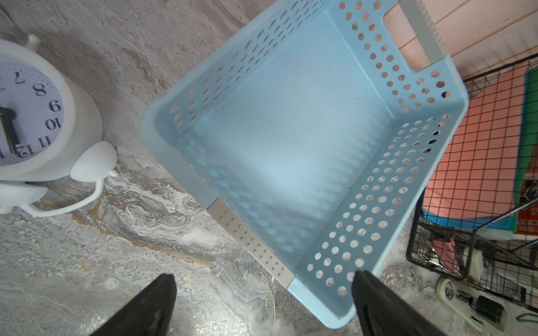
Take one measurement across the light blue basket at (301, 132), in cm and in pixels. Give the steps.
Real size ≈ 20.5 cm
Edges: (238, 32), (414, 204)
Apparent size = sqrt((414 - 238)^2 + (204 - 32)^2) = 246 px
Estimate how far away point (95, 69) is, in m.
0.172
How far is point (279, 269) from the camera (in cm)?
13.2
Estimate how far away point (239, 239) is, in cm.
12.6
